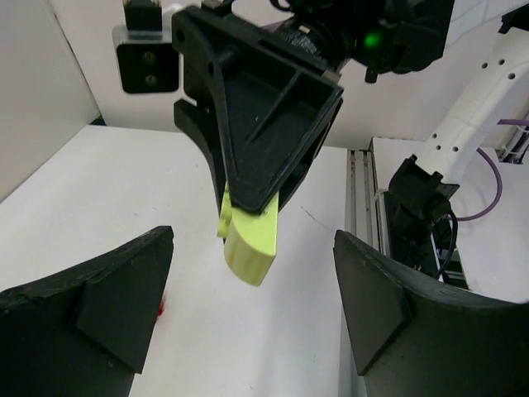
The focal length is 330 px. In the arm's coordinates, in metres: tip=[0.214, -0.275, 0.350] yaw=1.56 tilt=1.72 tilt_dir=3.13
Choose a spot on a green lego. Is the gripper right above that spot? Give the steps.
Green lego: at (252, 244)
Where the gripper would land: (251, 237)
Error right in the picture ≈ 0.001 m
Error up in the picture ≈ -0.016 m
Picture right, in the arm's axes = (cos(yaw), sin(yaw)) = (cos(1.56), sin(1.56)) = (0.011, 1.000)
Picture up, in the arm's axes = (-sin(yaw), cos(yaw)) = (-1.000, 0.011)
Move = error right · picture right + error up · picture up = 0.001 · (0.011, 1.000) + (-0.016) · (-1.000, 0.011) = (0.016, 0.001) m
Target = tip + move = (0.214, -0.275) + (0.016, 0.001) = (0.230, -0.274) m
Length of the move = √(0.016² + 0.001²) = 0.016 m
Lined up (within 0.02 m)? 0.016 < 0.02, so yes
